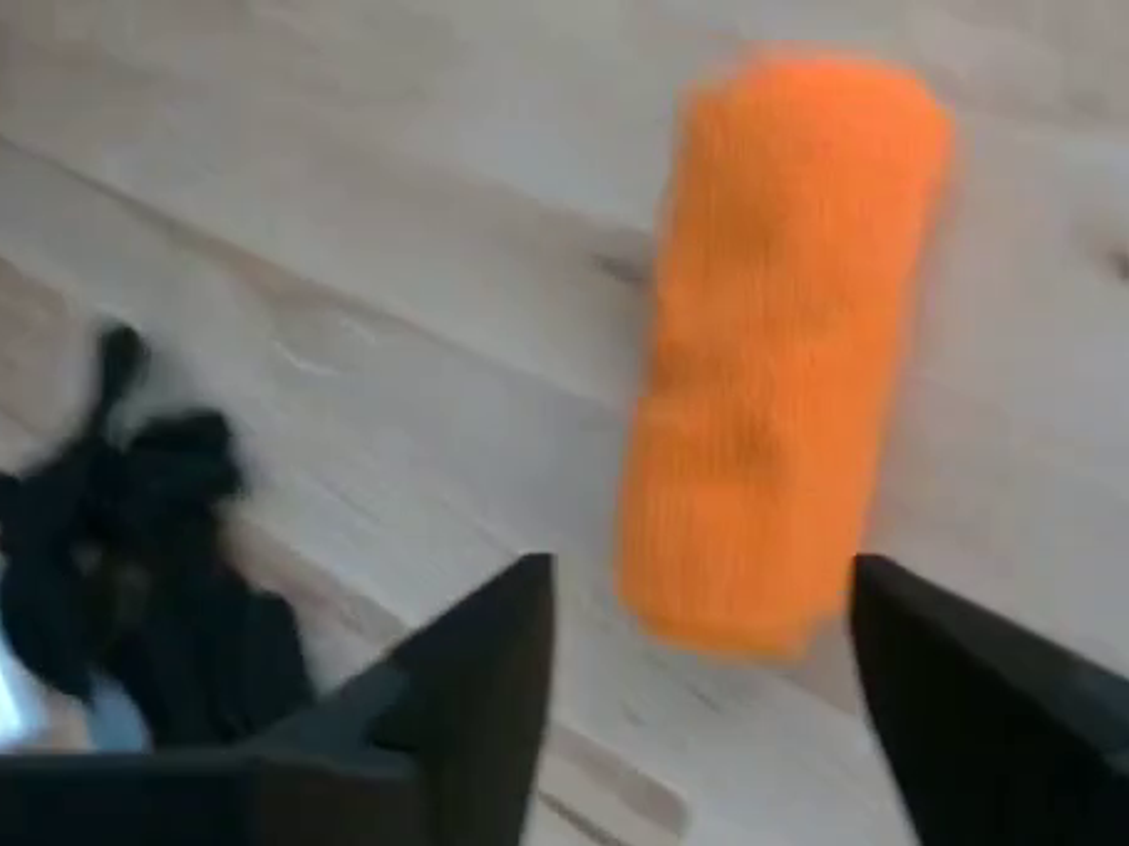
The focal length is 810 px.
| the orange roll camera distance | 13.4 cm |
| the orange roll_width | 4.6 cm |
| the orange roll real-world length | 10.8 cm |
